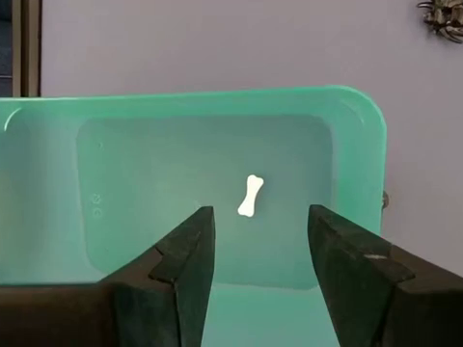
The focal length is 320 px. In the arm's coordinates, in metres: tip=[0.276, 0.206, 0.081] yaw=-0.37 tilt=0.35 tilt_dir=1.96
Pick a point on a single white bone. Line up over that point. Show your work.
Single white bone: at (252, 196)
Where the gripper would land: (281, 189)
Gap right in the picture ≈ -0.018 m
Gap up in the picture ≈ -0.004 m
Picture right, in the arm's axes = (cos(yaw), sin(yaw)) = (cos(-0.37), sin(-0.37)) = (0.932, -0.362)
Picture up, in the arm's axes = (-sin(yaw), cos(yaw)) = (0.362, 0.932)
Move = gap right * picture right + gap up * picture up = -0.018 * (0.932, -0.362) + (-0.004) * (0.362, 0.932) = (-0.018, 0.003) m
Goal = tip + move = (0.276, 0.206) + (-0.018, 0.003) = (0.258, 0.209) m
Distance to move = sqrt((-0.018)^2 + 0.003^2) = 0.018 m
Lined up before moving (within 0.02 m)? 0.018 < 0.02, so yes
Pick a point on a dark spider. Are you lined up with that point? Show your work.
Dark spider: at (449, 15)
Where the gripper would land: (281, 189)
Gap right in the picture ≈ 0.082 m
Gap up in the picture ≈ 0.092 m
Picture right, in the arm's axes = (cos(yaw), sin(yaw)) = (cos(-0.37), sin(-0.37)) = (0.932, -0.362)
Picture up, in the arm's axes = (-sin(yaw), cos(yaw)) = (0.362, 0.932)
Move = gap right * picture right + gap up * picture up = 0.082 * (0.932, -0.362) + 0.092 * (0.362, 0.932) = (0.110, 0.056) m
Goal = tip + move = (0.276, 0.206) + (0.110, 0.056) = (0.386, 0.262) m
Distance to move = sqrt(0.110^2 + 0.056^2) = 0.123 m
Lined up (within 0.02 m)? 0.123 >= 0.02, so no
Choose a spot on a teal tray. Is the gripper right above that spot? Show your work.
Teal tray: at (30, 165)
Where the gripper would land: (281, 189)
Gap right in the picture ≈ -0.150 m
Gap up in the picture ≈ 0.015 m
Picture right, in the arm's axes = (cos(yaw), sin(yaw)) = (cos(-0.37), sin(-0.37)) = (0.932, -0.362)
Picture up, in the arm's axes = (-sin(yaw), cos(yaw)) = (0.362, 0.932)
Move = gap right * picture right + gap up * picture up = -0.150 * (0.932, -0.362) + 0.015 * (0.362, 0.932) = (-0.134, 0.068) m
Goal = tip + move = (0.276, 0.206) + (-0.134, 0.068) = (0.142, 0.274) m
Distance to move = sqrt((-0.134)^2 + 0.068^2) = 0.150 m
Lined up (within 0.02 m)? 0.150 >= 0.02, so no
